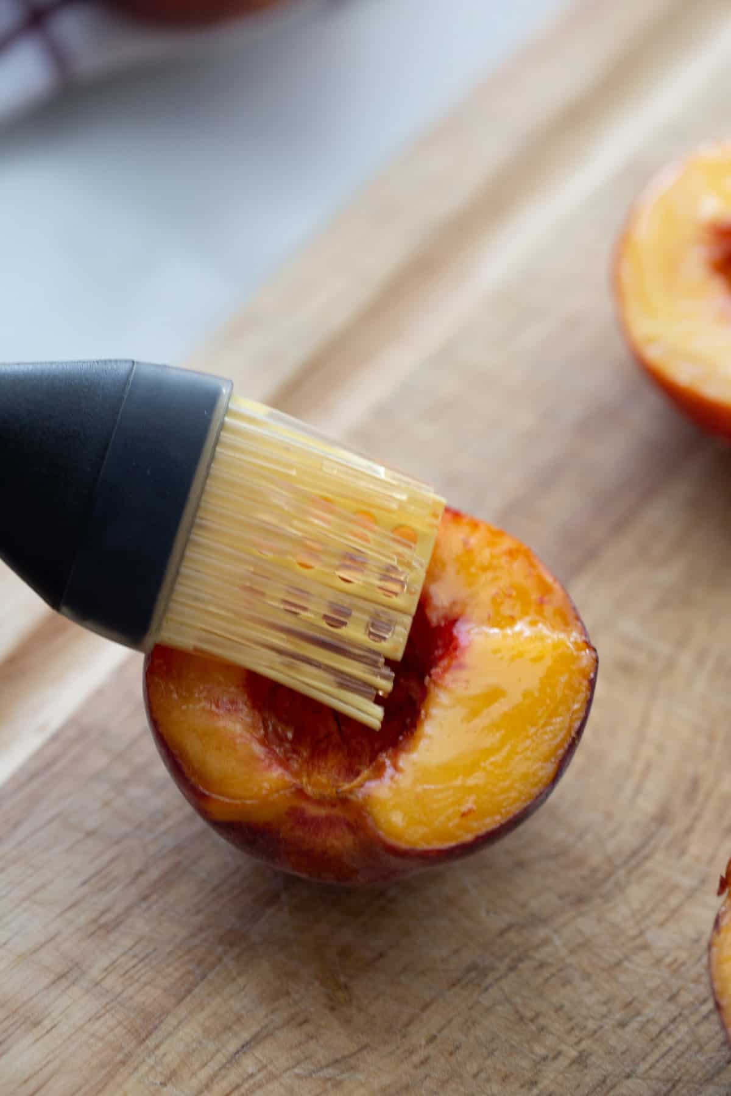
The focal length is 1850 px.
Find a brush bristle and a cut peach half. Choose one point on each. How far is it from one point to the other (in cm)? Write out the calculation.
Brush bristle: at (303, 564), depth ≈ 26.0 cm
Cut peach half: at (424, 744), depth ≈ 26.1 cm
Offset across the image ≈ 3.1 cm
Depth offset = 26.1 - 26.0 = 0.1 cm
Straight-line distance = sqrt(offset across the image^2 + depth offset^2) = sqrt(3.1^2 + 0.1^2) = 3.1 cm
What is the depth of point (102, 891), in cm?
28.5
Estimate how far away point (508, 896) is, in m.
0.289
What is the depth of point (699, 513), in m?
0.332
